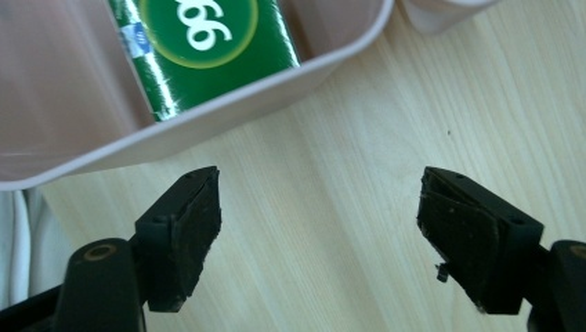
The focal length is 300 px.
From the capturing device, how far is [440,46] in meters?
0.236

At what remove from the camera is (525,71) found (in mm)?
244

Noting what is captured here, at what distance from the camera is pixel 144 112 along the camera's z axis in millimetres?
215

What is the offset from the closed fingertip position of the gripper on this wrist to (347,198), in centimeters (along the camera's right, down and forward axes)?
(3.4, 1.9, 12.3)

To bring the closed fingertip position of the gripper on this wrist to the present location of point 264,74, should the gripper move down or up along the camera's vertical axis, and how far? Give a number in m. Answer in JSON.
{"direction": "up", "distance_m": 0.051}

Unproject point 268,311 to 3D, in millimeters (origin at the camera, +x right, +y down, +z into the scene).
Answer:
(-19, 114, 234)

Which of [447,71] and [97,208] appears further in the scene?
[447,71]

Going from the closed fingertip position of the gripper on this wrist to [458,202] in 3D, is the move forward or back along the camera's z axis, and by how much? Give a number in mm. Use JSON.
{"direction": "back", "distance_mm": 35}

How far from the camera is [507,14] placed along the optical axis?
0.240 m

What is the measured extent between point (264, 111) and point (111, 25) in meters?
0.125

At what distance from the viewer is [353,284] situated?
240 millimetres

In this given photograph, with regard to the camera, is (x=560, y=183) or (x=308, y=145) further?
(x=560, y=183)

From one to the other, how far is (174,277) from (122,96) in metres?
0.186

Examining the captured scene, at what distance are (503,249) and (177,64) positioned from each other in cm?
14.2

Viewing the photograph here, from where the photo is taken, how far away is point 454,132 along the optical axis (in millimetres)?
241

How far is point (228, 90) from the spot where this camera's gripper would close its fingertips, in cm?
6.6

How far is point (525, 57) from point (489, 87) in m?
0.040

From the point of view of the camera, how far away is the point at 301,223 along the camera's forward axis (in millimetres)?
232

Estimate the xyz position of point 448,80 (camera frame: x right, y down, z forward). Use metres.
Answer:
(0.124, -0.067, 0.238)

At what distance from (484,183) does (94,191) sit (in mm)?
302

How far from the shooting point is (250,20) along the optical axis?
143 mm

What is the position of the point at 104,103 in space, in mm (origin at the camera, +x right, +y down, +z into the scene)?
(-134, -44, 212)

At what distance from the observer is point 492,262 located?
6.6cm

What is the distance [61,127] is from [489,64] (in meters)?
0.328
